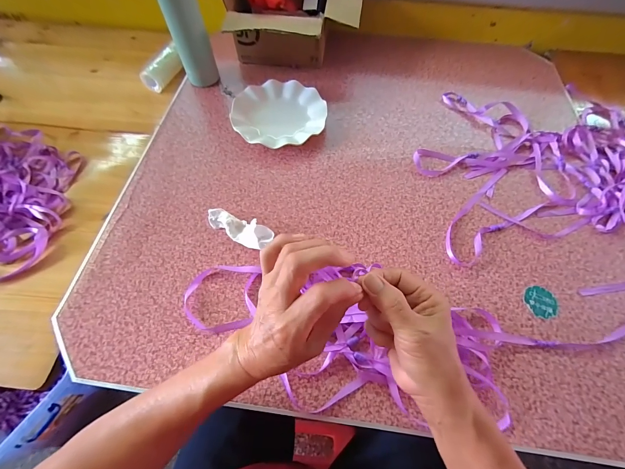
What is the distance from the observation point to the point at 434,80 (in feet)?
2.08

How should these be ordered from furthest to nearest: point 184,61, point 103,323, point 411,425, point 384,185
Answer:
point 184,61 > point 384,185 > point 103,323 > point 411,425

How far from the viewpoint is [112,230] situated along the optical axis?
448mm

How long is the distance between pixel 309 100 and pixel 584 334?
1.904ft

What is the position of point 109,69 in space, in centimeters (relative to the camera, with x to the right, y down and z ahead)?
(-47.0, -38.3, 66.3)

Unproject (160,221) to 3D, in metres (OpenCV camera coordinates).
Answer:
(-0.244, -0.021, 0.459)

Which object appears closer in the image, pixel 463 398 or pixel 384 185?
pixel 463 398

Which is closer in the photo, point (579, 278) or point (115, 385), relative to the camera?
point (115, 385)

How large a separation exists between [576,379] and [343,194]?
39.4cm

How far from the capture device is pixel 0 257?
0.45m

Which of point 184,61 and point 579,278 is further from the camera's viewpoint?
point 184,61

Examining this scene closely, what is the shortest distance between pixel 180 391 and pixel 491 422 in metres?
0.28

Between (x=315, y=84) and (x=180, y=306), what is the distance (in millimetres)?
520

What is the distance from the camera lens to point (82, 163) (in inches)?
21.16

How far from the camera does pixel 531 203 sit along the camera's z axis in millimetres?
482

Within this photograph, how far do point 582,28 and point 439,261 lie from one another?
69.9 centimetres

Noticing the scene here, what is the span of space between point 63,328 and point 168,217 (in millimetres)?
198

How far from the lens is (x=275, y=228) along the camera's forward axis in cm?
45.9

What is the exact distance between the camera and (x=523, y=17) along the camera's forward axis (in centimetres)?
65.3

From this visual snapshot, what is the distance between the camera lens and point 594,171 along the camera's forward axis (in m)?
0.51

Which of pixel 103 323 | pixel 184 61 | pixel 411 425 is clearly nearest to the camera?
pixel 411 425

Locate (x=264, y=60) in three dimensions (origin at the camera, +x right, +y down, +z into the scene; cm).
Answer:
(-10.7, -38.8, 63.6)

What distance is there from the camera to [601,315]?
0.39m
